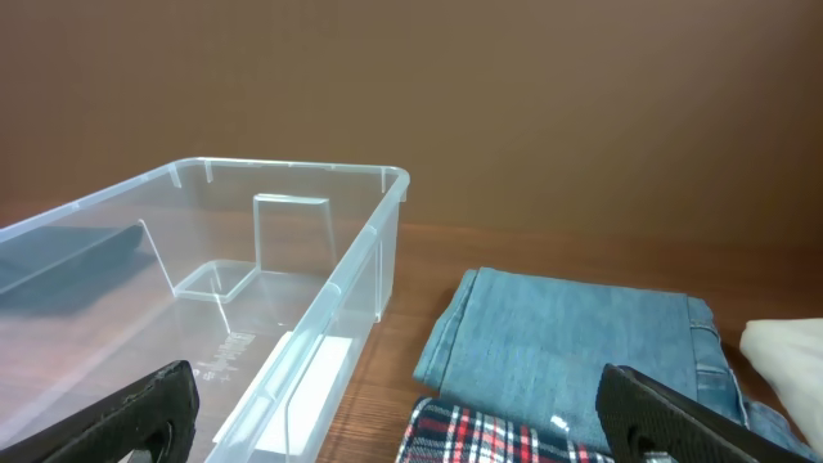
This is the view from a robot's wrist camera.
In image terms, to be aligned with the gripper, the jeans at (580, 341) must travel to the left.
To get the plaid shirt at (500, 436) to the position of the jeans at (580, 341), move it in camera terms 83 millimetres to the right, 33 millimetres up and 88 millimetres forward.
